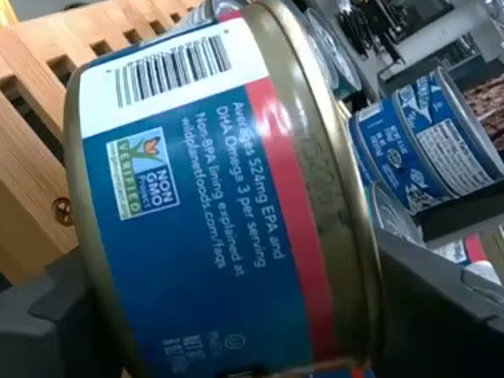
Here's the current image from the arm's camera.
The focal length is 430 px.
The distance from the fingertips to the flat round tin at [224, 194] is 0.040 m.
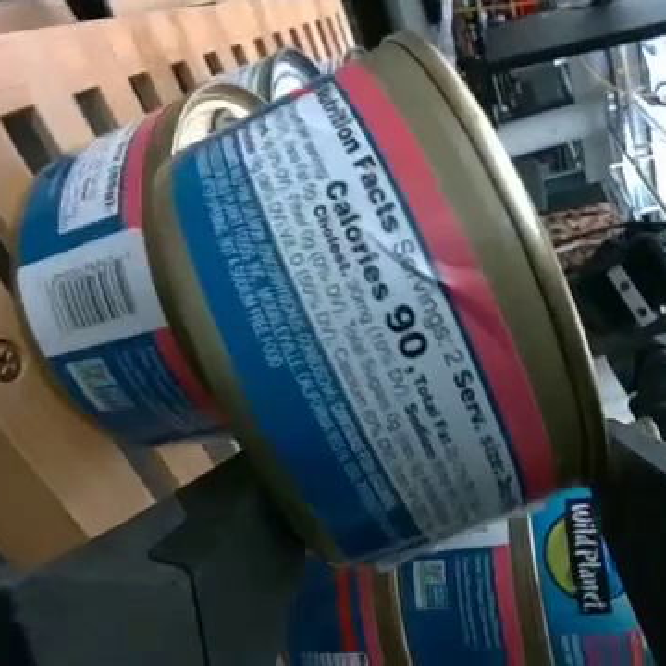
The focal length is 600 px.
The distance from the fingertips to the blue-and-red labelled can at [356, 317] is 0.041 m.
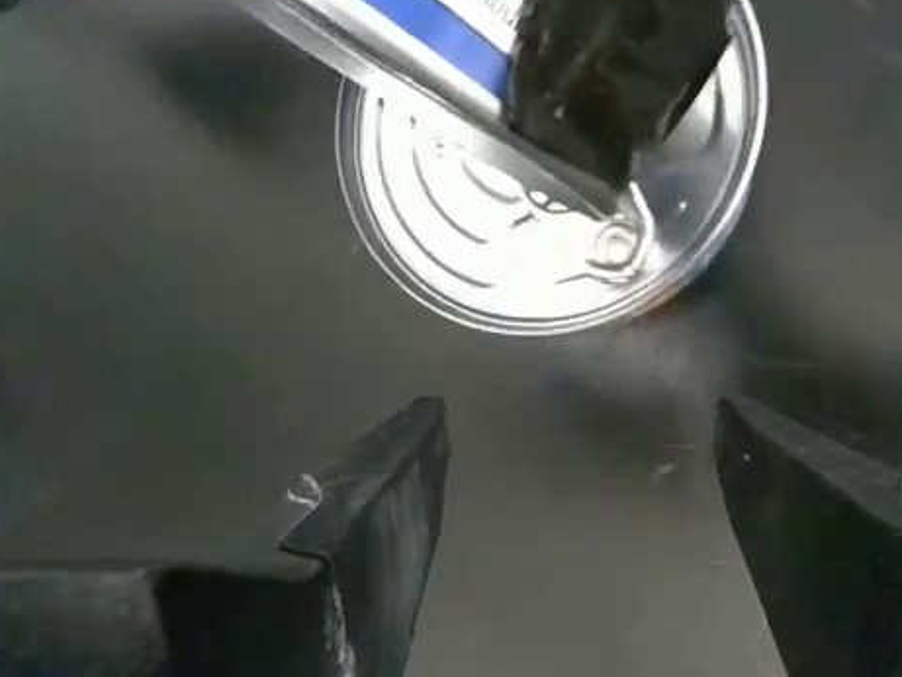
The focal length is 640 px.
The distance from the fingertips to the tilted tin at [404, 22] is 0.069 m.
